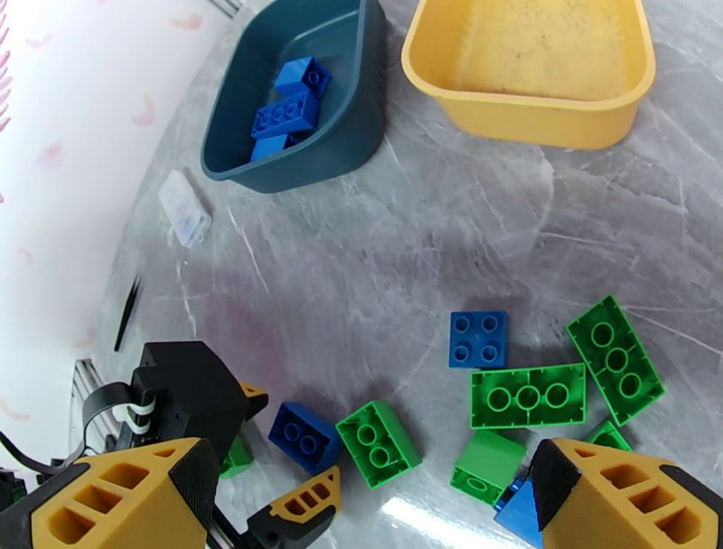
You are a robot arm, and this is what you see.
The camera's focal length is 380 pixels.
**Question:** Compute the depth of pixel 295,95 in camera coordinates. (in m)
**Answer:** 0.317

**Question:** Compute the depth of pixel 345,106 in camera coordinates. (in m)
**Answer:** 0.226

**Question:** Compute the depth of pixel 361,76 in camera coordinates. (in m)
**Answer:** 0.232

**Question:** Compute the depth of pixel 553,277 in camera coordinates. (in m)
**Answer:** 0.206

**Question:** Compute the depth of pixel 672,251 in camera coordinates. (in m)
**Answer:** 0.171

